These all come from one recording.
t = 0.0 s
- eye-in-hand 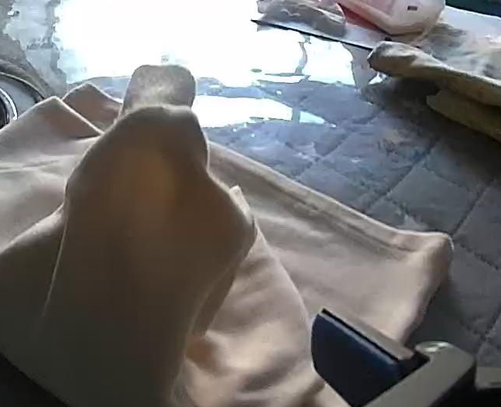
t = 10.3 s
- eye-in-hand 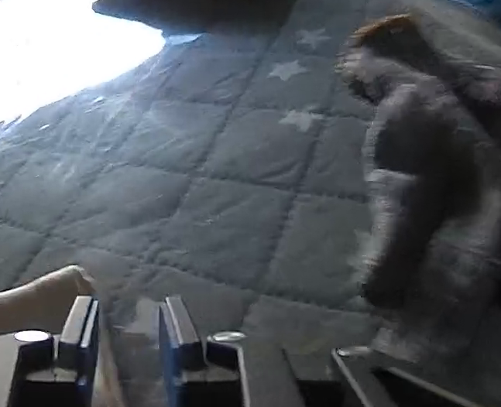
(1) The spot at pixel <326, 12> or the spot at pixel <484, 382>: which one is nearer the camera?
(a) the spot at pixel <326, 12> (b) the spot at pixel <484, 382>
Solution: b
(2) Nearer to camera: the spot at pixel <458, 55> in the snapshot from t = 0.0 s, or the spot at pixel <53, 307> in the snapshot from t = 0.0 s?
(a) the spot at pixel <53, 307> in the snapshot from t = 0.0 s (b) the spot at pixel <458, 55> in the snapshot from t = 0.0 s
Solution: a
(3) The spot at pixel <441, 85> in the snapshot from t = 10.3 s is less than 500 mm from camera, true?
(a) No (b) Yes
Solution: b
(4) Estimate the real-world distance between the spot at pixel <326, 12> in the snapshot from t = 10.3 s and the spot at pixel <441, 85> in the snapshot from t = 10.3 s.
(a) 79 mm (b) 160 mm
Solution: b
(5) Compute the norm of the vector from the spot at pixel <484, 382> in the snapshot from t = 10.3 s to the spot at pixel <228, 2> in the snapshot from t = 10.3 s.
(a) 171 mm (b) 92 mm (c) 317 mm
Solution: c
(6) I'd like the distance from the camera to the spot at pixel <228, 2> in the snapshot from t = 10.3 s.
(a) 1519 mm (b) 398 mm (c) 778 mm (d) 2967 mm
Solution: b
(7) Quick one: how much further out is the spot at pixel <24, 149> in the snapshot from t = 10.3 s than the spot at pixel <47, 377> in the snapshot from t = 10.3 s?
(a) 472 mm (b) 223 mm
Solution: b
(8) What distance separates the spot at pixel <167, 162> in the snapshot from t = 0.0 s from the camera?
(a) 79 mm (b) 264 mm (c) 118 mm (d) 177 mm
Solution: d
